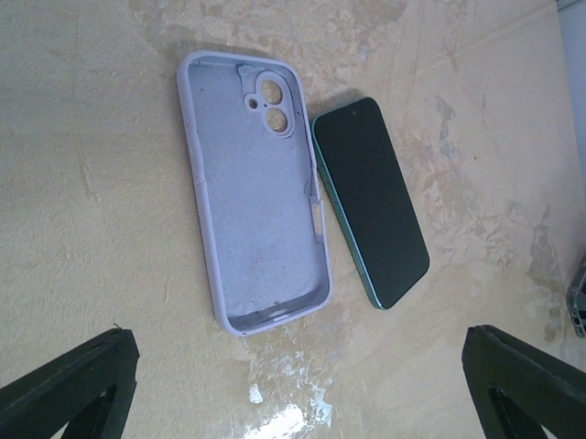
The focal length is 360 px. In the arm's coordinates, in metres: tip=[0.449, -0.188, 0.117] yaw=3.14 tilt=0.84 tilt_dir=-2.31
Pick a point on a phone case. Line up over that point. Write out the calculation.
Phone case: pixel (255, 176)
Going straight down, the gripper lands at: (176, 312)
Error right in the picture ≈ 0.041 m
Error up in the picture ≈ 0.074 m
Picture right, in the arm's axes = (cos(yaw), sin(yaw)) = (cos(3.14), sin(3.14)) = (-1.000, 0.002)
Picture up, in the arm's axes = (-sin(yaw), cos(yaw)) = (-0.002, -1.000)
Move = error right * picture right + error up * picture up = 0.041 * (-1.000, 0.002) + 0.074 * (-0.002, -1.000) = (-0.041, -0.074) m
Goal = tip + move = (0.449, -0.188) + (-0.041, -0.074) = (0.408, -0.262) m
Distance to move = sqrt((-0.041)^2 + (-0.074)^2) = 0.085 m
Lined up before moving (within 0.02 m)? 0.085 >= 0.02, so no
